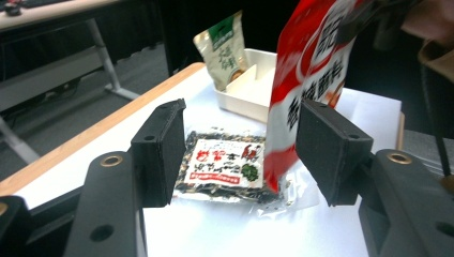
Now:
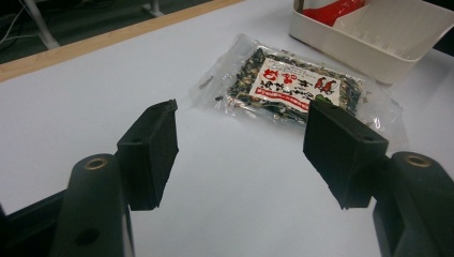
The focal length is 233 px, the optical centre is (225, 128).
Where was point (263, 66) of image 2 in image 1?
[196, 149]
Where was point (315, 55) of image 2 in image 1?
[243, 121]
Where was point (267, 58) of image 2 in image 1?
[199, 139]
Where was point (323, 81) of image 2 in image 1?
[249, 149]
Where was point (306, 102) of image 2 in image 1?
[234, 175]
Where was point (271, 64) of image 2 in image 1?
[203, 145]
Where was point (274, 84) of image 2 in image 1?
[206, 164]
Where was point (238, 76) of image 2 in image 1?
hidden
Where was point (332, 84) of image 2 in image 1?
[257, 149]
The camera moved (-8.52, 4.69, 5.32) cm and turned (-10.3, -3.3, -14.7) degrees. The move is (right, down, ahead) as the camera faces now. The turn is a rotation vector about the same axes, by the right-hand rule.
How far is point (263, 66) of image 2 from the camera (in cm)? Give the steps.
Same point in image 1: (196, 149)
Lens distortion: small
Corrected for the turn = (196, 149) rotated by (10.3, 3.3, 14.7) degrees = (210, 101)
Shift in x = 210 − 263 = -53 px
Pixels from centre = 210 − 225 = -15 px
Depth = (focal length × move right − pixels from centre × move ahead) / shift = (233 × (-8.52) − (-15) × 5.32) / (-53) = (-1985.16 − (-79.8)) / (-53) = -1905.36 / (-53) = 36.0 cm
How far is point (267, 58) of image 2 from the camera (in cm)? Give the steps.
Same point in image 1: (199, 139)
Lens distortion: small
Corrected for the turn = (199, 139) rotated by (10.3, 3.3, 14.7) degrees = (216, 92)
Shift in x = 216 − 267 = -51 px
Pixels from centre = 216 − 225 = -9 px
Depth = (focal length × move right − pixels from centre × move ahead) / shift = (233 × (-8.52) − (-9) × 5.32) / (-51) = (-1985.16 − (-47.88)) / (-51) = -1937.28 / (-51) = 38.0 cm
